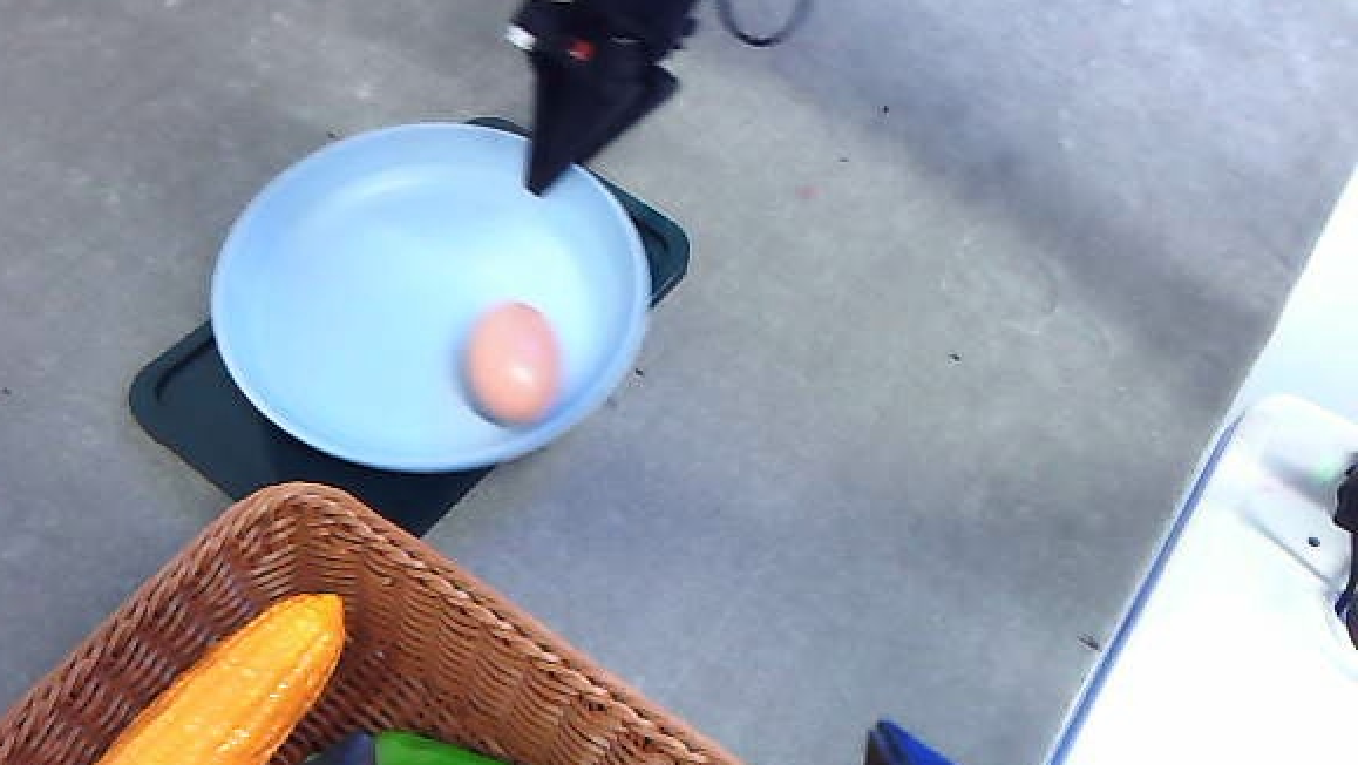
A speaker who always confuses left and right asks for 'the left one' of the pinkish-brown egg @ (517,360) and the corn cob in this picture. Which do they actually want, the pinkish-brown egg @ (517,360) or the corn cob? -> The pinkish-brown egg.
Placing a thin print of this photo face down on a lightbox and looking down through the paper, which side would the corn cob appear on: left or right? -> Right.
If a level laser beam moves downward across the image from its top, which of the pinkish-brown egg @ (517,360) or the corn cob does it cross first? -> The pinkish-brown egg.
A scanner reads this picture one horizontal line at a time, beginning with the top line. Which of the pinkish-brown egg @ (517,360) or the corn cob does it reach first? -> The pinkish-brown egg.
